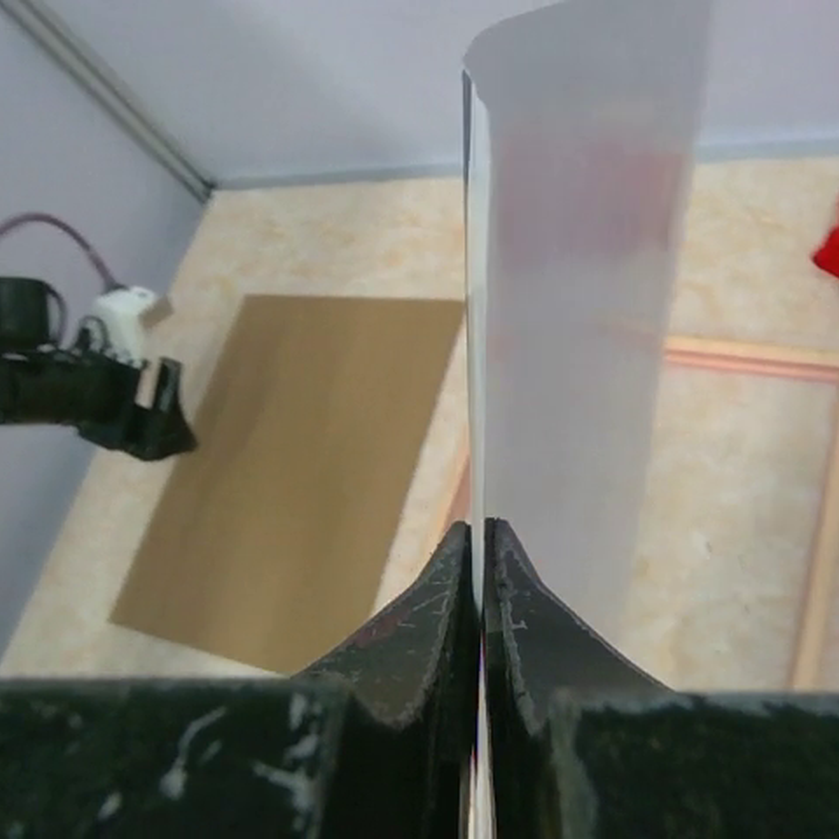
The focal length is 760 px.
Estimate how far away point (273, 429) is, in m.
0.820
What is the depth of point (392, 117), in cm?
86.9
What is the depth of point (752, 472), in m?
0.624
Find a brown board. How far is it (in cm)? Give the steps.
Location: (256, 575)
Opposite edges: (228, 658), (340, 298)
Apparent span = sqrt((340 - 228)**2 + (658 - 298)**2) = 377 px
Actual span ~ 40.2 cm
Depth = focal length * actual span / apparent span = 760 * 40.2 / 377 = 81.0 cm
